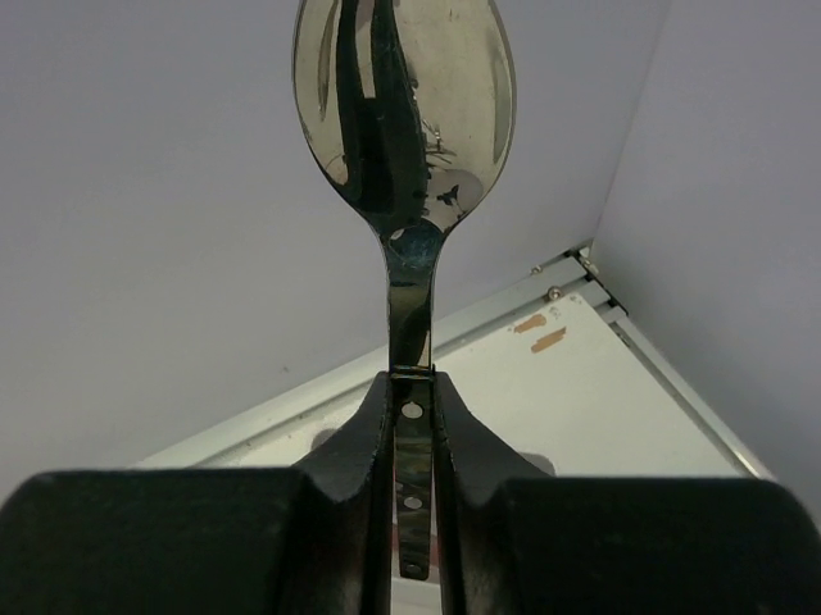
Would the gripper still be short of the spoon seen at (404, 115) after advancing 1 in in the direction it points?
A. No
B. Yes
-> A. No
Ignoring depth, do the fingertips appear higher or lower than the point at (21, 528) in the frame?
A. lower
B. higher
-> B. higher
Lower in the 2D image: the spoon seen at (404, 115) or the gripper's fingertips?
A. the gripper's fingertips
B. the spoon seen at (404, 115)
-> A. the gripper's fingertips
